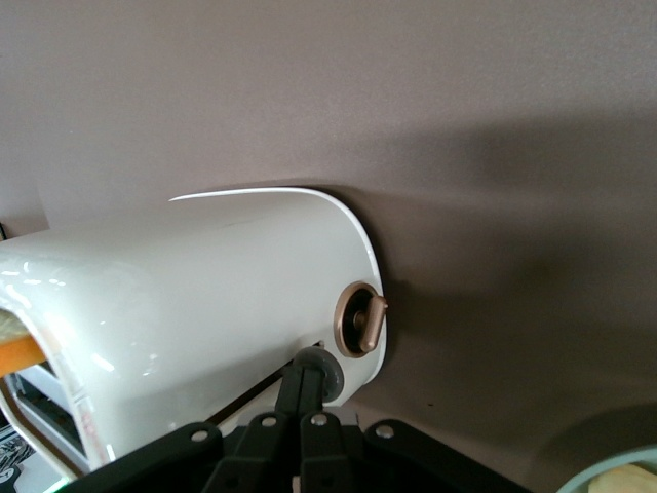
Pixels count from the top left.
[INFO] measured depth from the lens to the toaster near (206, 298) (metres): 0.148
